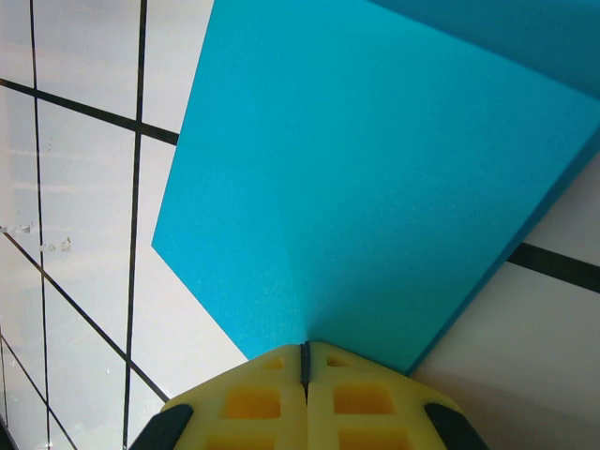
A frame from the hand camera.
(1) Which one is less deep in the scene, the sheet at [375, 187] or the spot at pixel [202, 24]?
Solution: the sheet at [375, 187]
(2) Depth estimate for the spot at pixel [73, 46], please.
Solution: approx. 15.4 cm
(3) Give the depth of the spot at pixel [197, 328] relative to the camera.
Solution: approx. 12.6 cm
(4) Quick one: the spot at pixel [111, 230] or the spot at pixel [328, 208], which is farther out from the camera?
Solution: the spot at pixel [111, 230]
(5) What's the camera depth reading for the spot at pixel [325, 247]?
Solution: approx. 8.2 cm
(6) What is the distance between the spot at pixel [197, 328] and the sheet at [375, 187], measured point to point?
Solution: approx. 8.4 cm
